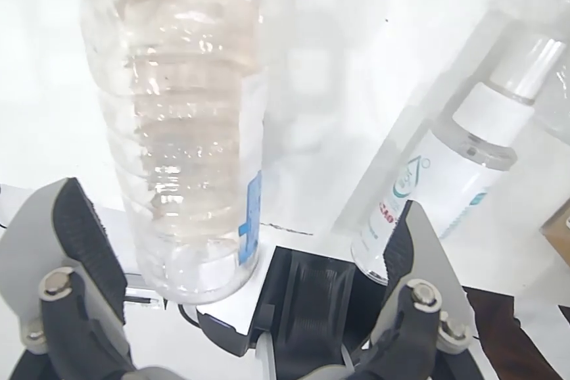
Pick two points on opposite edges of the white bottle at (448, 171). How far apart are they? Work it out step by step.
Real size ≈ 13.8 cm
Edges: (362, 270), (562, 42)
Size in the image = √((562 − 362)² + (270 − 42)²) = 303 px
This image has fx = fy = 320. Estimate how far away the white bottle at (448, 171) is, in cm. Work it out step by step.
Distance from the camera = focal length × real size ÷ size in the image = 320 × 13.8 ÷ 303 = 14.6 cm
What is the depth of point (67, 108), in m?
0.167
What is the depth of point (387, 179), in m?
0.184
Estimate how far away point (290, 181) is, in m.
0.189
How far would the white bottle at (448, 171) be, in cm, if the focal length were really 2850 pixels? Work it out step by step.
Distance from the camera = focal length × real size ÷ size in the image = 2850 × 13.8 ÷ 303 = 129.8 cm
